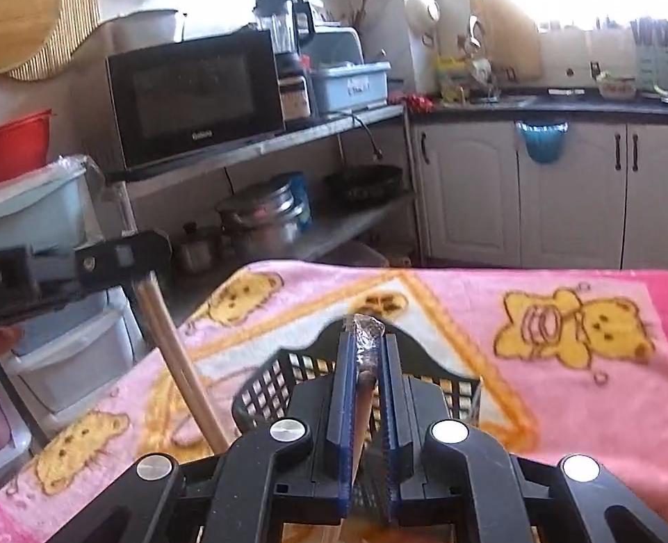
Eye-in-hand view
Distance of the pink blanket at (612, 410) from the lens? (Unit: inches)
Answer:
Around 13.6 inches
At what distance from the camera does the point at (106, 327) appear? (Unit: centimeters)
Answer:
Around 84.8 centimeters
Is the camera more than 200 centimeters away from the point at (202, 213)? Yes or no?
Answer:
No
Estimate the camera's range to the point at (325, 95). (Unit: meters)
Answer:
Around 1.318 meters
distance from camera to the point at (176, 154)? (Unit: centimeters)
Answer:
Around 87.1 centimeters
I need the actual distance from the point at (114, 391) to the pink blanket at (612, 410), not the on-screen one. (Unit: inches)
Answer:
Around 24.6 inches
